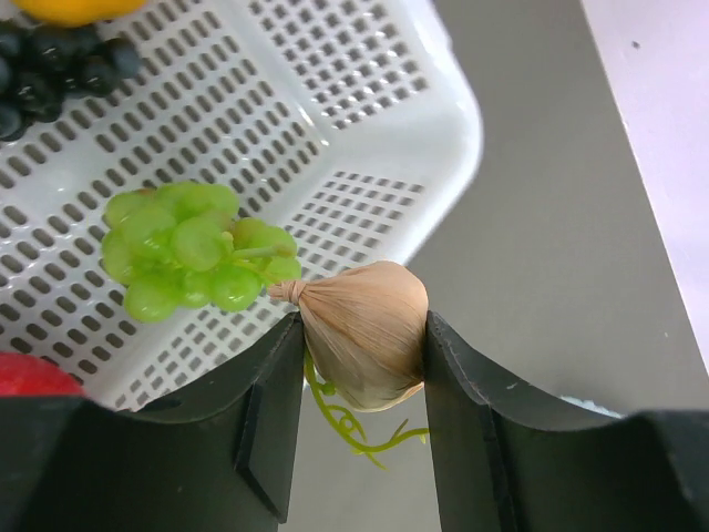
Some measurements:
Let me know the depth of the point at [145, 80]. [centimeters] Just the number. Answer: 24.4
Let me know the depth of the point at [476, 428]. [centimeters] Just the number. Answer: 7.6
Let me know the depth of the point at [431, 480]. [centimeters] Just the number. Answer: 41.5
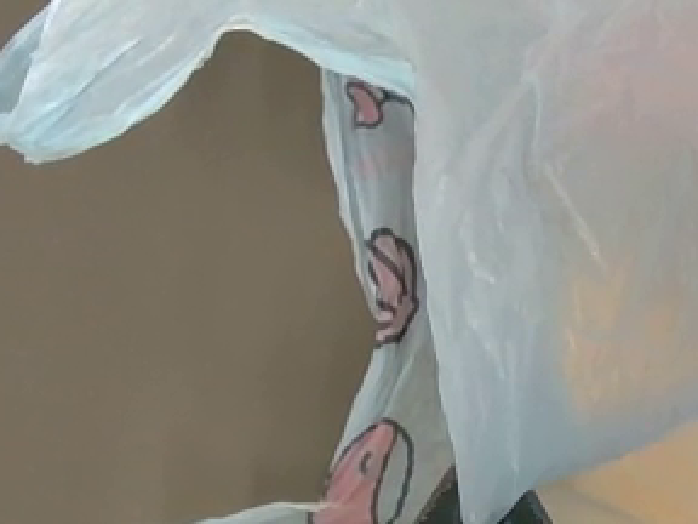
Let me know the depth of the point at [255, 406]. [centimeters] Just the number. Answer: 40.7
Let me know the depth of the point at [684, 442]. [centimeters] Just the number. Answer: 29.5
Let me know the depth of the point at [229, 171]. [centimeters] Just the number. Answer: 42.6
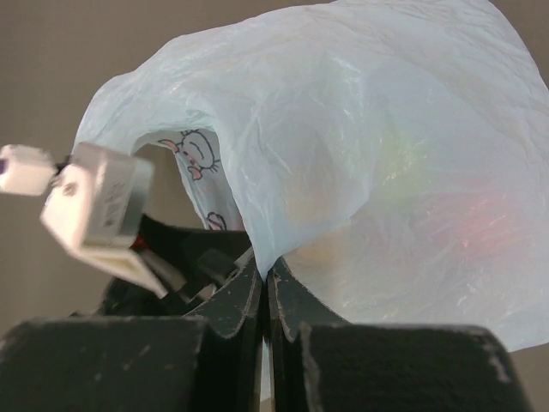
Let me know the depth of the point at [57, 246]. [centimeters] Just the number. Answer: 43.2
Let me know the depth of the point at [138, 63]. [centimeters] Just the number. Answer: 42.5
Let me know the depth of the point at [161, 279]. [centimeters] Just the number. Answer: 19.0
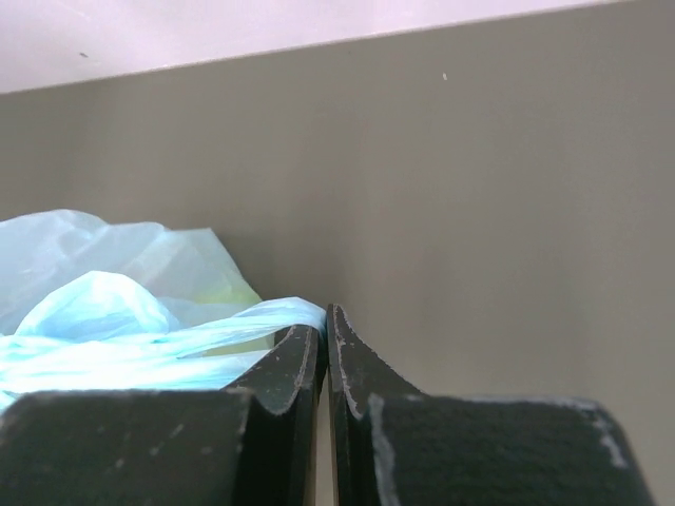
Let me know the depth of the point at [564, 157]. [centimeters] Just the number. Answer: 34.8
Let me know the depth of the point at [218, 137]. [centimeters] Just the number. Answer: 44.4
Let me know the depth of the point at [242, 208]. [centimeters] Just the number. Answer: 40.8
